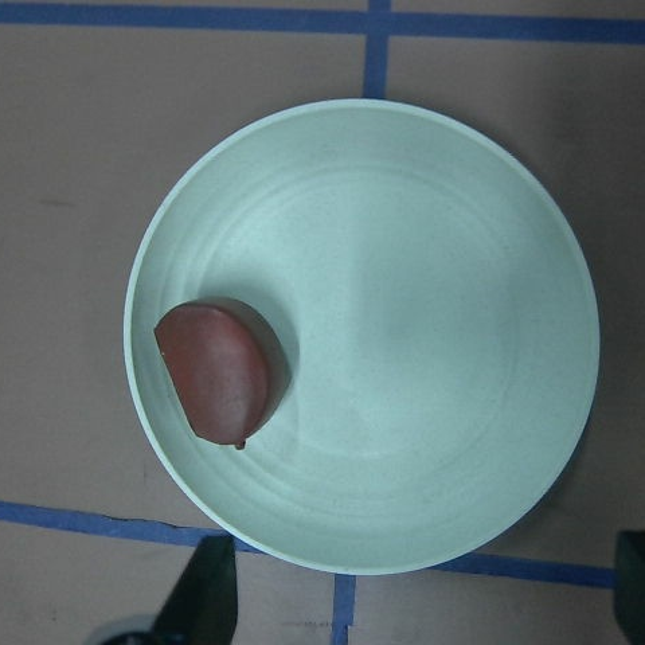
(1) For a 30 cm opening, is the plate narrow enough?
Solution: Yes.
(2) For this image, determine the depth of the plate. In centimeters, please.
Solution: About 27.5 cm.
